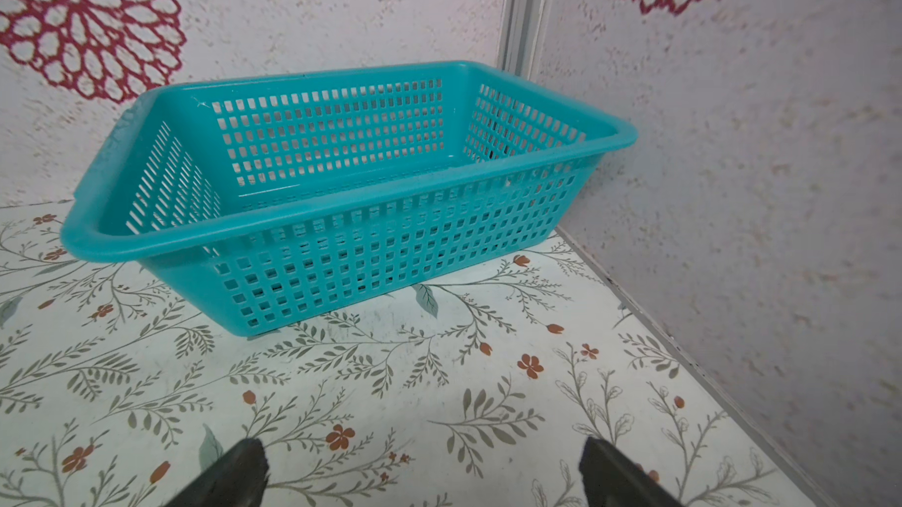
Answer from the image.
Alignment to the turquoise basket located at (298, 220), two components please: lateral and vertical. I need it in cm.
6.0 centimeters left, then 3.5 centimeters up
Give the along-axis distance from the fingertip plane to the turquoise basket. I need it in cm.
9.4 centimeters
